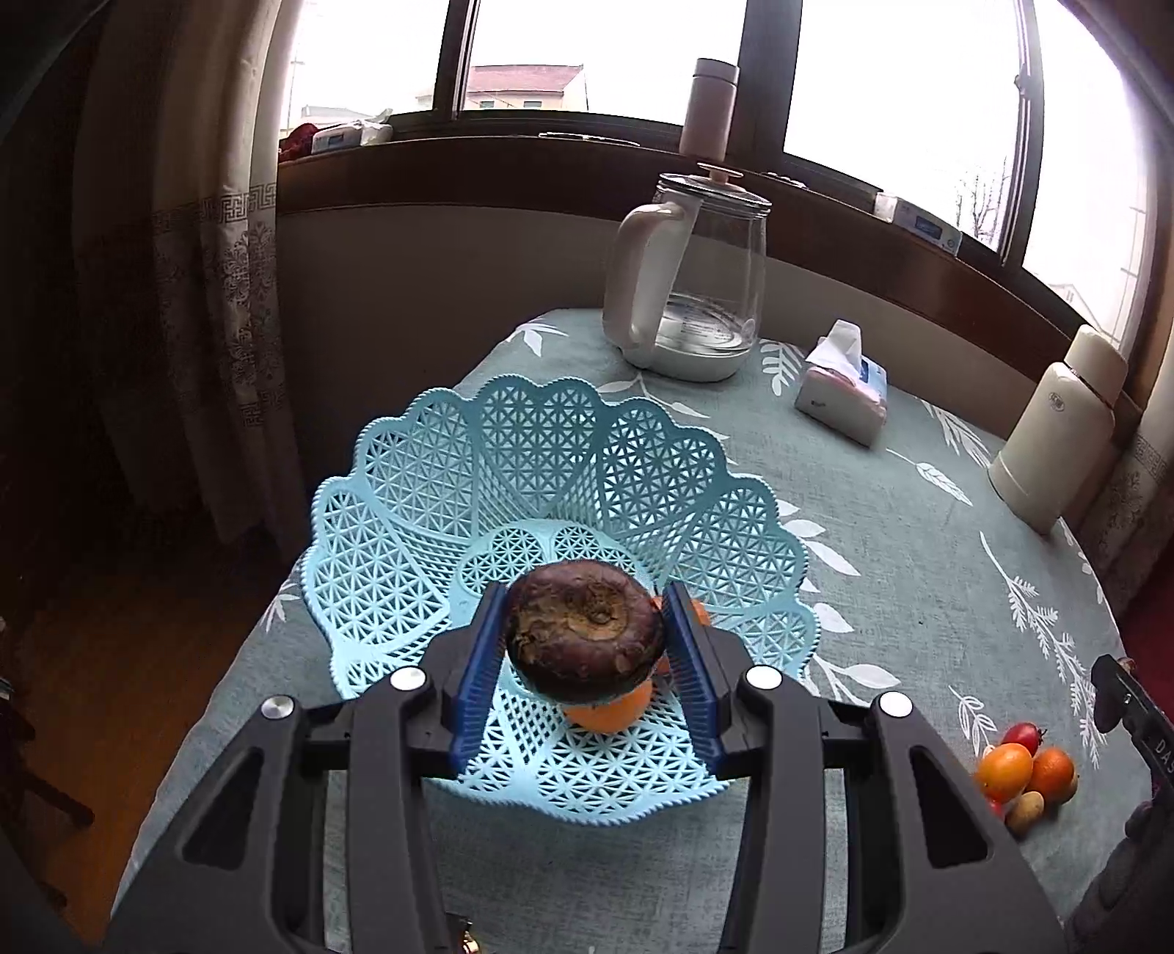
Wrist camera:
(1) The blue lattice basket seen at [458, 494] is fixed in place. Closer to the camera or farther from it: which way does the smaller dark brown round fruit seen at [585, 634] have to go to reach it?
Solution: Farther.
(2) in the frame, does the tissue pack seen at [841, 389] sit left or right of the blue lattice basket seen at [458, 494]?
Solution: Right.
(3) Does the smaller dark brown round fruit seen at [585, 634] span less than 7 centimeters in width?
Solution: Yes.
(4) To bring the tissue pack to the smaller dark brown round fruit seen at [585, 634], should the robot move it toward the left or the right side of the image?
Solution: Left.
(5) Picture-wise, does getting the tissue pack to the smaller dark brown round fruit seen at [585, 634] require moving it down or up?
Solution: Down.
(6) The tissue pack doesn't move, so does the blue lattice basket seen at [458, 494] have to travel farther from the camera or closer to the camera to get to it?
Solution: Farther.
